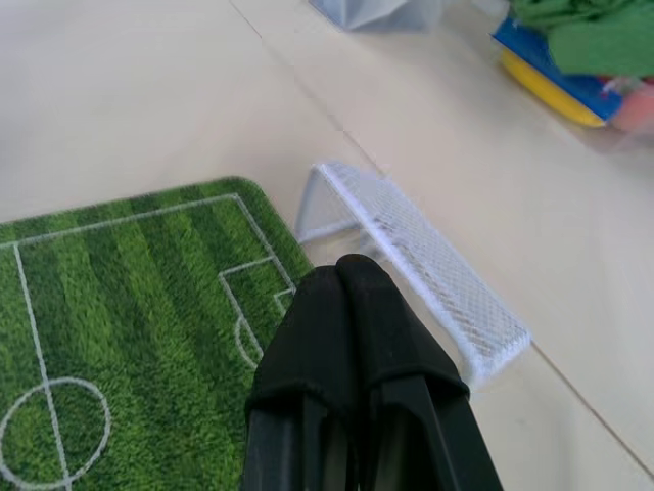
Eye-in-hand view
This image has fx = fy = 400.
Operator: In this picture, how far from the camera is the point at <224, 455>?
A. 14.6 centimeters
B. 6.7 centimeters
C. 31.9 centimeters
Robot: A. 14.6 centimeters
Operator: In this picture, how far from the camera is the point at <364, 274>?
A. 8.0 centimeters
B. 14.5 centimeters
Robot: A. 8.0 centimeters
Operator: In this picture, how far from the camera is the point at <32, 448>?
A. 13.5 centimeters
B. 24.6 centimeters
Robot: A. 13.5 centimeters
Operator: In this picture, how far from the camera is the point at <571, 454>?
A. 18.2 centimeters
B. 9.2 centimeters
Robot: A. 18.2 centimeters
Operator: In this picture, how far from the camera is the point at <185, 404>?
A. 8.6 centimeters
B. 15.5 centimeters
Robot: B. 15.5 centimeters
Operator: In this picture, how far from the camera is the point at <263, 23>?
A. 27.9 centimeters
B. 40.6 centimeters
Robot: B. 40.6 centimeters
